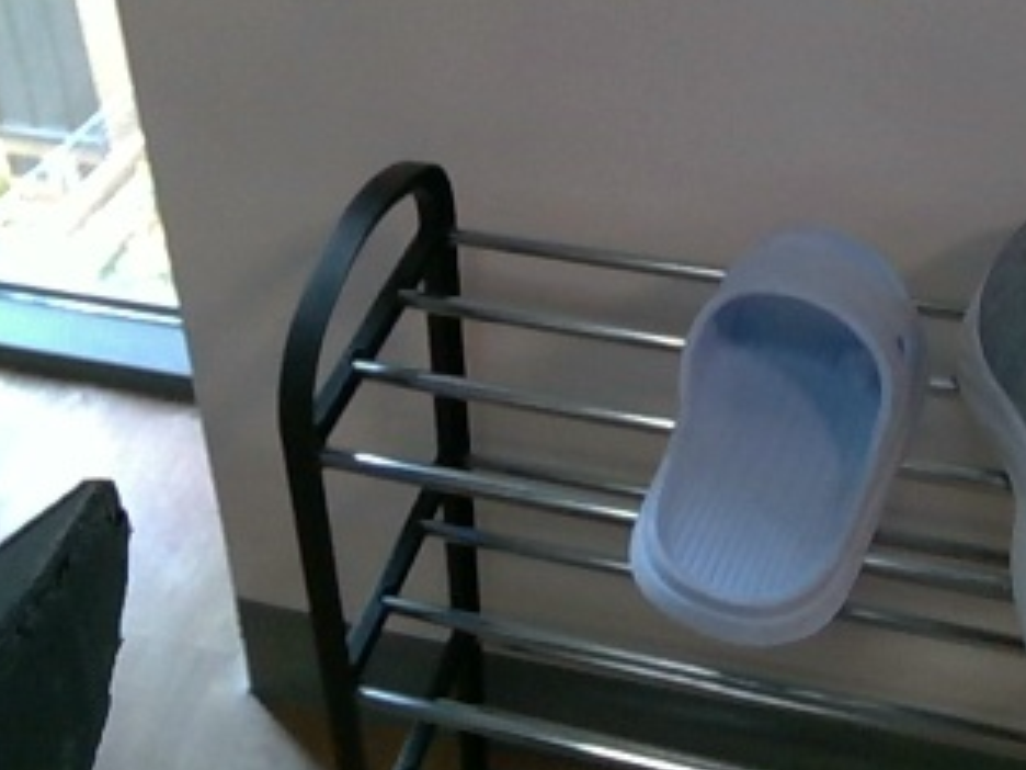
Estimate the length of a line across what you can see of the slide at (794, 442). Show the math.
True span ~ 9.0 cm
Edges: (678, 407), (896, 473)
Apparent span = sqrt((896 - 678)**2 + (473 - 407)**2) = 228 px
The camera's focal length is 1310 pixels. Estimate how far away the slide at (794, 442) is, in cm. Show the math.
Distance = focal length * true span / apparent span = 1310 * 9.0 / 228 = 51.7 cm
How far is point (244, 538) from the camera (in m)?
0.97
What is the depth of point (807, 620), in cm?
47.2
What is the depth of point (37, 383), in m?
1.47
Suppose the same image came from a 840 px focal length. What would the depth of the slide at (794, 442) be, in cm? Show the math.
Distance = focal length * true span / apparent span = 840 * 9.0 / 228 = 33.2 cm
